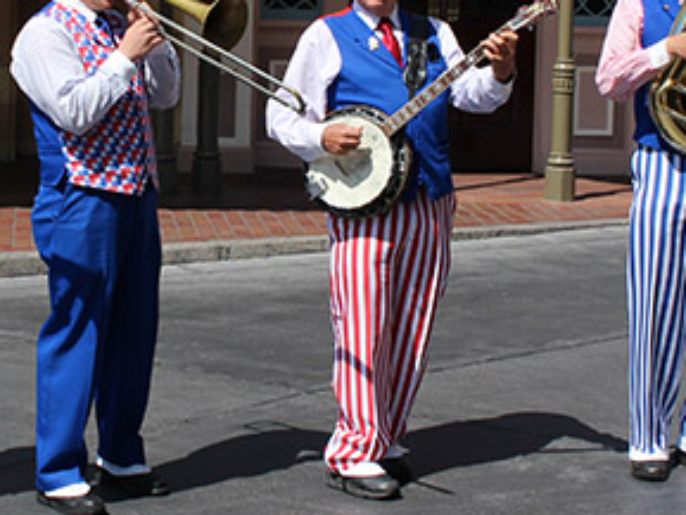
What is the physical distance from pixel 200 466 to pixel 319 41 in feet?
5.02

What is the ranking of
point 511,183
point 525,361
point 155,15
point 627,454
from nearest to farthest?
point 155,15 < point 627,454 < point 525,361 < point 511,183

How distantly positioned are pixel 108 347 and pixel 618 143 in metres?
10.6

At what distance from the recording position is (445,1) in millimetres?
16636

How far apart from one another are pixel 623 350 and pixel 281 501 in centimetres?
336

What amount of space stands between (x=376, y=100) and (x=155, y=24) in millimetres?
893

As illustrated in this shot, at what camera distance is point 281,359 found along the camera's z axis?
9.30 meters

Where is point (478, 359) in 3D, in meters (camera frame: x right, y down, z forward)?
(0.60, 0.45, 9.43)

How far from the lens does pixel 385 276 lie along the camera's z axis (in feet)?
22.5

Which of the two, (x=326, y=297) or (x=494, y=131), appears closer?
(x=326, y=297)

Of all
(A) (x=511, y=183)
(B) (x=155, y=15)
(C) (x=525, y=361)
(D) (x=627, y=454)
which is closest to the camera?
(B) (x=155, y=15)

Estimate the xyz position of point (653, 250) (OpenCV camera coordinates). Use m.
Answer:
(1.04, -0.02, 7.09)

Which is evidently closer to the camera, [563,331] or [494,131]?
[563,331]

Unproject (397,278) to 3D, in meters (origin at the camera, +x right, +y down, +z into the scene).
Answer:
(0.18, 0.07, 6.93)

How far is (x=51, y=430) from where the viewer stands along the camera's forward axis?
21.5ft

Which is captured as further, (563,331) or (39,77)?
(563,331)

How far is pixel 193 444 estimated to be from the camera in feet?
25.0

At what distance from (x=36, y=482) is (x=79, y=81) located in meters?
1.34

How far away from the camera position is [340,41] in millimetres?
6905

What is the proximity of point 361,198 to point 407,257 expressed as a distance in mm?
303

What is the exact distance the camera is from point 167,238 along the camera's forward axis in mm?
12772

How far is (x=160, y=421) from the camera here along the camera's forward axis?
7.98 m

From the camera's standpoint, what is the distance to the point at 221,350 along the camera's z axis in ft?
31.2
